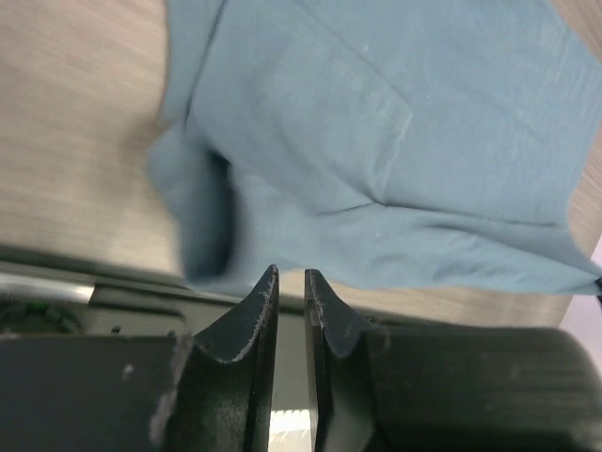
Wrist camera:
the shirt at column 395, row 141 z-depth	35.7 cm
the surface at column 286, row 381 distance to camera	37.1 cm
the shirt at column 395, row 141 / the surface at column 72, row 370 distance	35.6 cm
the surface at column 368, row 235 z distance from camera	37.3 cm
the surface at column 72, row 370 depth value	3.2 cm
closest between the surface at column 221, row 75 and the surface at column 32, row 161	The surface at column 32, row 161
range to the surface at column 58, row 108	21.4 cm
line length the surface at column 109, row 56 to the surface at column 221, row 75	7.0 cm
